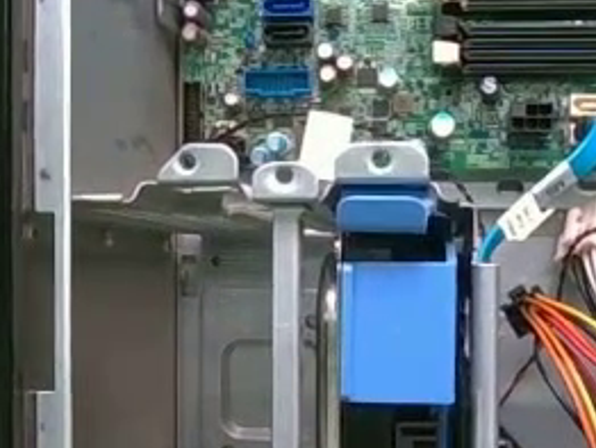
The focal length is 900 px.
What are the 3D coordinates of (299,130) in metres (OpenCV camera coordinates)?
(0.001, -0.031, 0.312)

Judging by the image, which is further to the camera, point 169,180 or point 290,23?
point 290,23

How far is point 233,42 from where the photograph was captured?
317 millimetres

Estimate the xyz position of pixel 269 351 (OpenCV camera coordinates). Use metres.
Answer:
(-0.010, 0.046, 0.325)

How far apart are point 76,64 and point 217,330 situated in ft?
0.396

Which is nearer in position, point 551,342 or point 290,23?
point 551,342

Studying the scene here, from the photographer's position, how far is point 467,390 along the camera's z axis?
0.173m

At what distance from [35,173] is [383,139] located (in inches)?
6.40

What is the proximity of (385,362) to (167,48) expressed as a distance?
0.180 meters

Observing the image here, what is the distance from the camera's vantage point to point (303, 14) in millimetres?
307

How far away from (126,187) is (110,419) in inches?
2.69

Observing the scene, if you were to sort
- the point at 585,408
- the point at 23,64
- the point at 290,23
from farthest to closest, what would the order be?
the point at 290,23
the point at 585,408
the point at 23,64

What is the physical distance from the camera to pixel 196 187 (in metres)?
0.180

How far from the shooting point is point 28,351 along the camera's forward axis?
163mm

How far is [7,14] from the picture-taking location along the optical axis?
16.3 cm

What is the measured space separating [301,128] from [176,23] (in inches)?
2.18

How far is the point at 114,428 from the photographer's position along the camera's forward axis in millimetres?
258

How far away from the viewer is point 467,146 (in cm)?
30.4

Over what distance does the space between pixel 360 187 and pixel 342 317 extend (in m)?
0.024

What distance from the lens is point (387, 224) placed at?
0.534ft

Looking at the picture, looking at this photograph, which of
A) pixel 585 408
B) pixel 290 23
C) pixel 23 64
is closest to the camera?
pixel 23 64

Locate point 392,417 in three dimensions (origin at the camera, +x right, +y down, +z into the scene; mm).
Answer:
(18, 37, 169)
